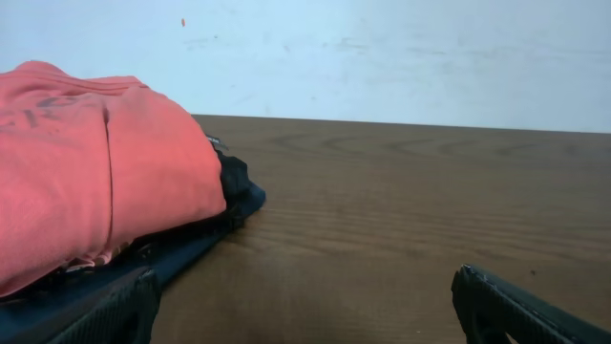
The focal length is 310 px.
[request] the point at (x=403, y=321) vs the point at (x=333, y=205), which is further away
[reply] That would be the point at (x=333, y=205).
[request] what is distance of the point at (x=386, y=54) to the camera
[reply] Roughly 54.1 cm.
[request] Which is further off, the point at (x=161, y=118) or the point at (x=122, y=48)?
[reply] The point at (x=122, y=48) is farther.
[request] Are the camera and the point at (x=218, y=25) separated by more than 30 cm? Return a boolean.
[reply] True
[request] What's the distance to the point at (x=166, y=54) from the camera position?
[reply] About 54.3 cm.
